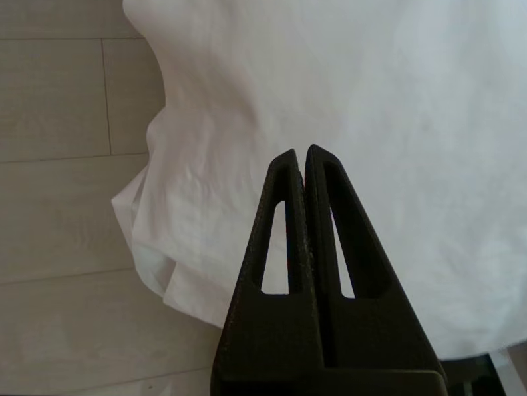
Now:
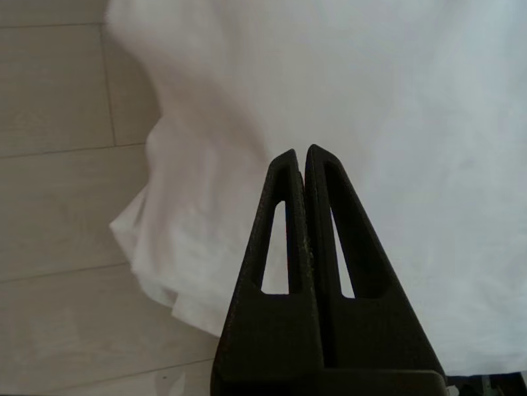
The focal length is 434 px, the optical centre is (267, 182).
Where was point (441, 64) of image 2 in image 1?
[399, 38]
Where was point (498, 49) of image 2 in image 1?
[445, 28]
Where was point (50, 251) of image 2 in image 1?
[43, 255]
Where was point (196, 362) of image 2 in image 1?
[183, 371]
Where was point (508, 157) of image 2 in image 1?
[458, 122]
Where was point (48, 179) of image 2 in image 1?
[45, 184]
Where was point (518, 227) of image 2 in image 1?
[471, 189]
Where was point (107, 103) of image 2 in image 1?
[105, 113]
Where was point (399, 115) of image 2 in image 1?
[366, 81]
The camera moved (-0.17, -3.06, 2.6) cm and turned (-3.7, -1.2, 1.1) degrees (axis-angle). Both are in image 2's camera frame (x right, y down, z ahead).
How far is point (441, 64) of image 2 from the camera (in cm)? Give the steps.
In image 1: (399, 38)
Lens distortion: small
Without the rotation = (399, 38) rotated by (3.7, 1.2, -1.1) degrees = (409, 2)
Parallax in y = 2 − 64 = -62 px
Pixels from centre = 2 − 182 = -180 px
Depth = (focal length × move down − pixels from centre × move ahead) ÷ parallax = (434 × (-3.06) − (-180) × 2.6) ÷ (-62) = (-1328.04 − (-468)) ÷ (-62) = -860.04 ÷ (-62) = 13.9 cm
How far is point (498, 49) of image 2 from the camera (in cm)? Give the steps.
In image 1: (445, 28)
Lens distortion: small
Without the rotation = (445, 28) rotated by (3.7, 1.2, -1.1) degrees = (457, -10)
Parallax in y = -10 − 49 = -59 px
Pixels from centre = -10 − 182 = -192 px
Depth = (focal length × move down − pixels from centre × move ahead) ÷ parallax = (434 × (-3.06) − (-192) × 2.6) ÷ (-59) = (-1328.04 − (-499.2)) ÷ (-59) = -828.84 ÷ (-59) = 14.0 cm
